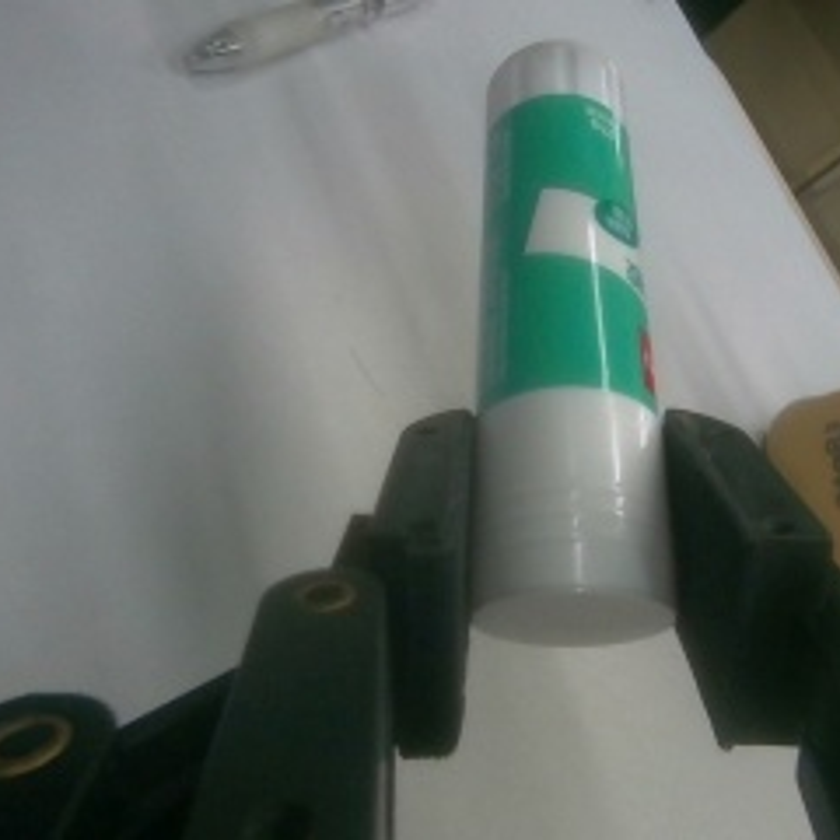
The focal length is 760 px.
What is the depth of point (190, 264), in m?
0.17
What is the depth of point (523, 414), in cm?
8.1
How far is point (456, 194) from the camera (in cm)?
25.1
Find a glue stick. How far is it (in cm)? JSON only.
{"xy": [575, 582], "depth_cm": 7.2}
